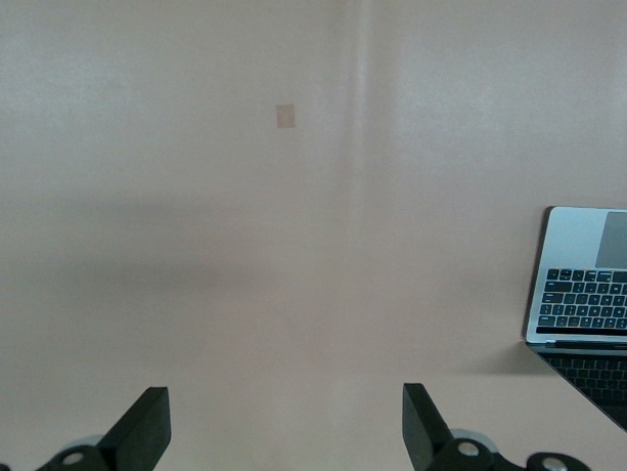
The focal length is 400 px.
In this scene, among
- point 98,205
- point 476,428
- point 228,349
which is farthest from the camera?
point 476,428

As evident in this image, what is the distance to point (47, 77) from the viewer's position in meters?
0.499

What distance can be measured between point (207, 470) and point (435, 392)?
393mm

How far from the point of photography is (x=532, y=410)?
630mm

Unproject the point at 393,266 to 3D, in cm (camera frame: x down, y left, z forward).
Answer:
(4.5, -11.4, 56.8)

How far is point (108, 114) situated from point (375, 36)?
35.4 cm

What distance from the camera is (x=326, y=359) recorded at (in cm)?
59.8

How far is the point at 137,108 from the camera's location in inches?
20.05

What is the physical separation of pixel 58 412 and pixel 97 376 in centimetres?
9.1

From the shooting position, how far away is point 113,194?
0.532m

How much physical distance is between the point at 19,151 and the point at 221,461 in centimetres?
54.7

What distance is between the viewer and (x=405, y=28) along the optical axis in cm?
49.7

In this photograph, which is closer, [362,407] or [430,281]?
[430,281]

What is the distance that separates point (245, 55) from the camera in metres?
0.499

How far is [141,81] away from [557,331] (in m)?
0.692

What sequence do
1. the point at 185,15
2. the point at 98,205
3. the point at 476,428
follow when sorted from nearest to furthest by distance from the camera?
the point at 185,15
the point at 98,205
the point at 476,428

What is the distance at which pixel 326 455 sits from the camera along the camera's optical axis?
64.1cm

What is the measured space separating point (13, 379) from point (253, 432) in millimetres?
370

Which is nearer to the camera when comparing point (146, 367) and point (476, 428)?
point (146, 367)

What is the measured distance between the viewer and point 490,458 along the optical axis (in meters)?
0.100

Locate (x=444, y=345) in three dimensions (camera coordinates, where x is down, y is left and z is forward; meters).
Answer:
(0.168, -0.201, 0.602)

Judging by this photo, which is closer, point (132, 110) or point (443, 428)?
point (443, 428)

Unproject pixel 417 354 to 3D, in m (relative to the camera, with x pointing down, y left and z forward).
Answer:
(0.183, -0.160, 0.603)
